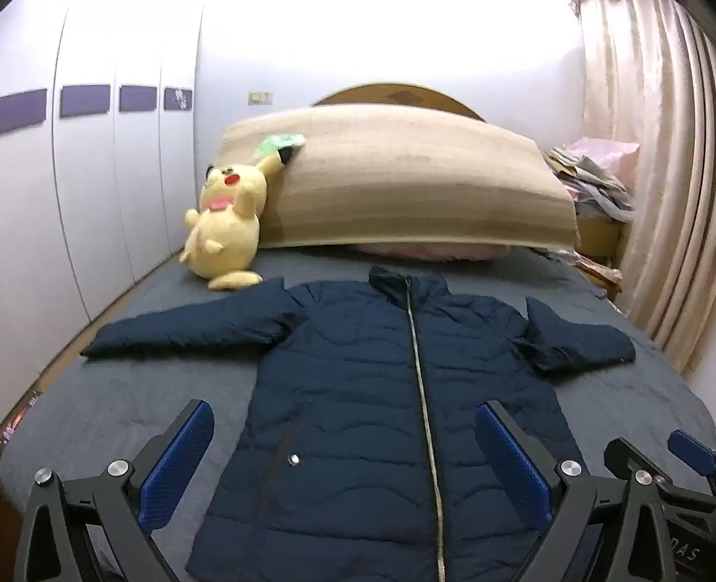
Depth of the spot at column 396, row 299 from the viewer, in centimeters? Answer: approximately 62.0 cm
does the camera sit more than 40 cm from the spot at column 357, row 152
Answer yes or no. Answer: yes
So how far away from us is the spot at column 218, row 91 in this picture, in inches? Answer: approximately 62.0 in
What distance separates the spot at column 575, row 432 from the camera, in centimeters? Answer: approximately 33.3 cm
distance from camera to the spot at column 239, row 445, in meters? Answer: approximately 0.304 m
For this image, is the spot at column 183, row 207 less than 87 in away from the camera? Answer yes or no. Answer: yes
